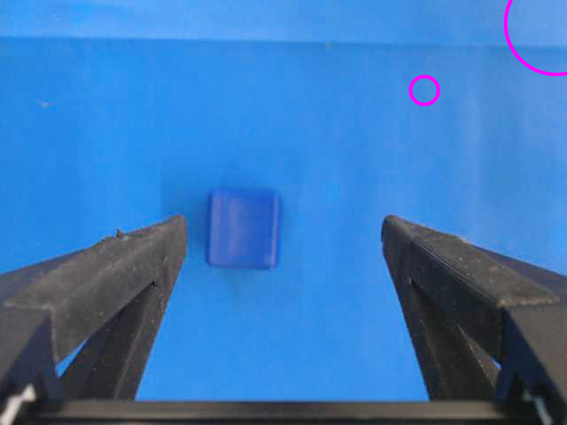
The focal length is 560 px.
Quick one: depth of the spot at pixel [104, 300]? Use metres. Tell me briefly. I'd say 0.112 m.
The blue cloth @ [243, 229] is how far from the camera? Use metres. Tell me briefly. 0.301 m.
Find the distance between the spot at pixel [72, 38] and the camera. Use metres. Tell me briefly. Looks like 0.331 m.
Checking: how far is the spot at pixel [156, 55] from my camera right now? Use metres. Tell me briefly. I'd estimate 0.333 m.
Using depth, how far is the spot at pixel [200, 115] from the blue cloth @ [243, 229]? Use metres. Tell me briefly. roughly 0.081 m
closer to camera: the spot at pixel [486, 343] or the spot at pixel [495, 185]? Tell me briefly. The spot at pixel [486, 343] is in front.
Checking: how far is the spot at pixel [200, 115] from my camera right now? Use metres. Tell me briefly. It's roughly 0.337 m from the lens.
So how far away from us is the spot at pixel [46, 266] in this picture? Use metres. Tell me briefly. Approximately 0.116 m.
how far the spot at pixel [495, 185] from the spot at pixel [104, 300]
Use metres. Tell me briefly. 0.290 m
